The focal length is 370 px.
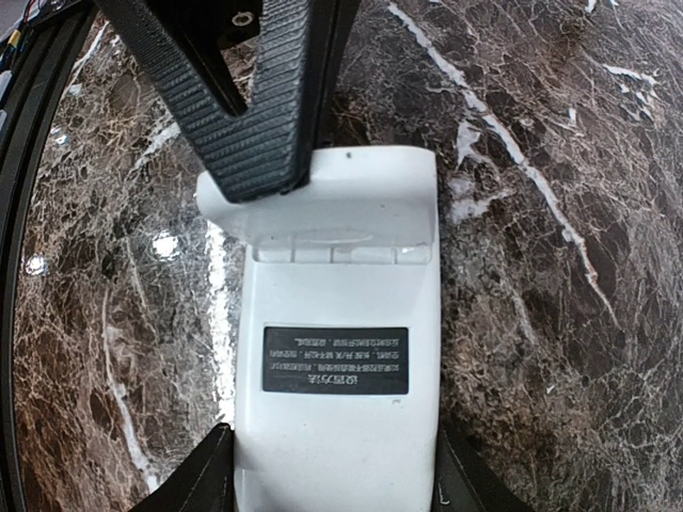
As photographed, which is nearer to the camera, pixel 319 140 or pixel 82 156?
pixel 319 140

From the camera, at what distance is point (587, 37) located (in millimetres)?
140

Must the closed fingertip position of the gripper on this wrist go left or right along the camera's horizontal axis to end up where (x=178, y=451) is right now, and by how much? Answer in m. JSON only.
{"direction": "left", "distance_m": 0.050}

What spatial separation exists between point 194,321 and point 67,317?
2.38 inches

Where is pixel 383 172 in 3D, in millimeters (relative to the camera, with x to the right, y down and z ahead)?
(9, -15, 61)

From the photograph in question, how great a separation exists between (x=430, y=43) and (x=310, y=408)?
0.154m

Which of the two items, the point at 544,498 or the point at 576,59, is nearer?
the point at 544,498

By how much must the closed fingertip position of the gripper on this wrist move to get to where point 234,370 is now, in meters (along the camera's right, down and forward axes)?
(-0.031, -0.016, 0.014)

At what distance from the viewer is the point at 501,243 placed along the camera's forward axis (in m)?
0.112

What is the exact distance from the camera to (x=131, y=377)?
0.360ft

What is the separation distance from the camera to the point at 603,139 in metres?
0.121

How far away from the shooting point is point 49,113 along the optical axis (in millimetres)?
159

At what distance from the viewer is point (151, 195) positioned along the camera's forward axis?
0.429ft

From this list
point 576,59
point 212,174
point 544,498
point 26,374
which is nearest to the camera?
point 212,174

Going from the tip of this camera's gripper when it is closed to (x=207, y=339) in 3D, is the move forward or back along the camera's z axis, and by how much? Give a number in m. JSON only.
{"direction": "forward", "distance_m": 0.018}

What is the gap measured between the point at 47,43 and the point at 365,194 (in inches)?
11.84

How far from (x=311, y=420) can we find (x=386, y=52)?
0.145 metres

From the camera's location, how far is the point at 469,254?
11.2 cm

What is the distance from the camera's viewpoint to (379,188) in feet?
0.205

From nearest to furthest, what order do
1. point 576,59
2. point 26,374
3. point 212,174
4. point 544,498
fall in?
1. point 212,174
2. point 544,498
3. point 26,374
4. point 576,59

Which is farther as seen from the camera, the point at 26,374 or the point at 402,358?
the point at 26,374

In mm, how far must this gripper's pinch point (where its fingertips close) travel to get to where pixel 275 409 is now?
21

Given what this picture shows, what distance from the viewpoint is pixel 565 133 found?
0.123m

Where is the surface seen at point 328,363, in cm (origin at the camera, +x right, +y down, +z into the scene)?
(-0.1, 2.6, 8.8)

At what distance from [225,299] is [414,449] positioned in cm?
7.3

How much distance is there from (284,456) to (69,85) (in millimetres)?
226

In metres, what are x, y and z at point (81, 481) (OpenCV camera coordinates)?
(-0.095, 0.086, 0.098)
